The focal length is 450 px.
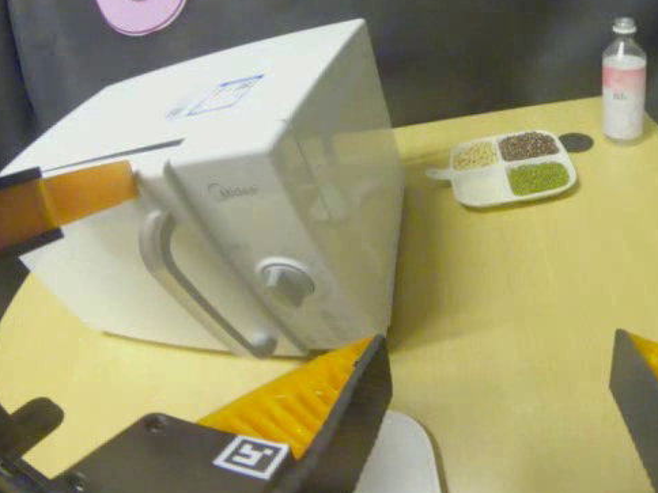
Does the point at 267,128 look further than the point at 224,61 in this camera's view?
No

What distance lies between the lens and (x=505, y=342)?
0.343m

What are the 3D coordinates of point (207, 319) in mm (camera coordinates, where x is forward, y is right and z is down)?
(315, -94, 64)

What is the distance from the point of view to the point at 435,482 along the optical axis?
0.275 meters

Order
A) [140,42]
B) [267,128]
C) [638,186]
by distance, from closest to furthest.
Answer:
[267,128] < [638,186] < [140,42]

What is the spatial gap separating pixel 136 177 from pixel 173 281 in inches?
3.12

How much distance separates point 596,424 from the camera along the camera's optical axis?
0.830ft

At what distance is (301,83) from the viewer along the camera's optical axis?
295mm

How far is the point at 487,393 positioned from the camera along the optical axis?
31.6 cm

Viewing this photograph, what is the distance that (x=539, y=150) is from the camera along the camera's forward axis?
49.7 centimetres

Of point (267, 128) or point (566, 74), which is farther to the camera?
point (566, 74)

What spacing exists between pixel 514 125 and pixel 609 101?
174mm

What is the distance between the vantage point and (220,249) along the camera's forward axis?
311mm

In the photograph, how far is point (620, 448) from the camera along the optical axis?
0.229 metres

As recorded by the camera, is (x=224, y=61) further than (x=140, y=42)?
No

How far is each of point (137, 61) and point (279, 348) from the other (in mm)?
630

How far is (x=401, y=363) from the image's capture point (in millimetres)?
374

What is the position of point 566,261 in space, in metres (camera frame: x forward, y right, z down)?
(0.372, 0.223, 0.023)

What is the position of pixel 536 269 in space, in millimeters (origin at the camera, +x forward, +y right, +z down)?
(383, 195, 30)

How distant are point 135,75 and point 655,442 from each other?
88.1 centimetres

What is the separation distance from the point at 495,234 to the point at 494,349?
15.8 cm

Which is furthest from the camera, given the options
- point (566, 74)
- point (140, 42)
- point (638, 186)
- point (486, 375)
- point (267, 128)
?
point (140, 42)

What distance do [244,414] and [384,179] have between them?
378mm
